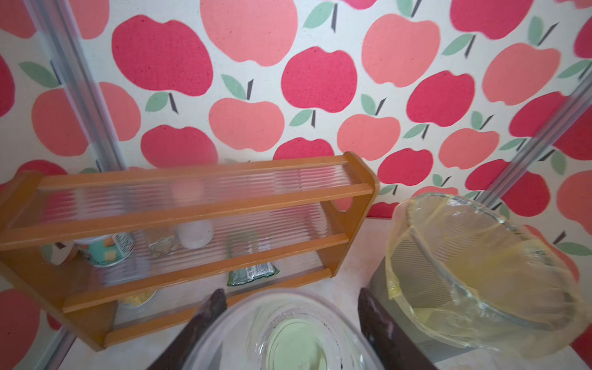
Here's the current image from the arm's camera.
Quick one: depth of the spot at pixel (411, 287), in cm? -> 34.0 cm
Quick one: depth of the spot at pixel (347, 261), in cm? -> 59.2 cm
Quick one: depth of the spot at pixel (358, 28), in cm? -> 43.8 cm
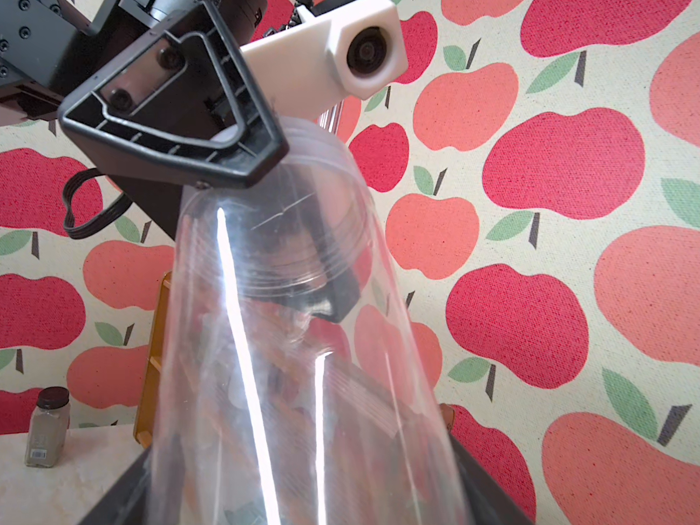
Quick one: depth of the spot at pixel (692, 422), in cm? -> 40.5 cm
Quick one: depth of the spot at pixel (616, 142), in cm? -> 48.1 cm
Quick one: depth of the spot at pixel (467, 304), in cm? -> 58.6 cm
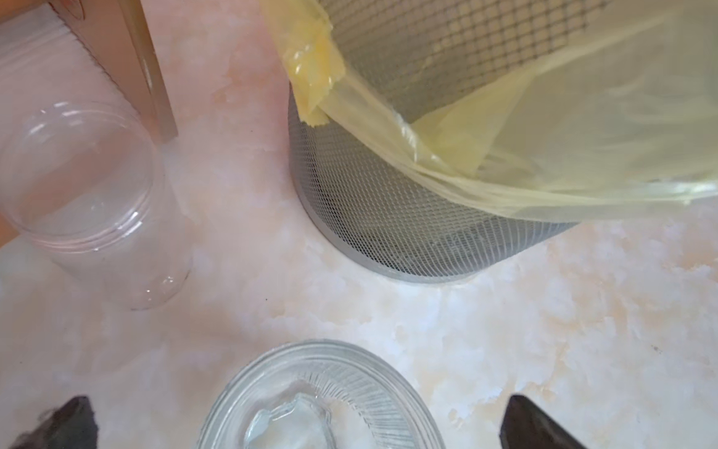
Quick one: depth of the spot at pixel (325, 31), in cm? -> 12.2 cm
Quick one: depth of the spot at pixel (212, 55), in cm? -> 32.9 cm
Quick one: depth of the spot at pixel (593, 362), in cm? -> 30.4 cm
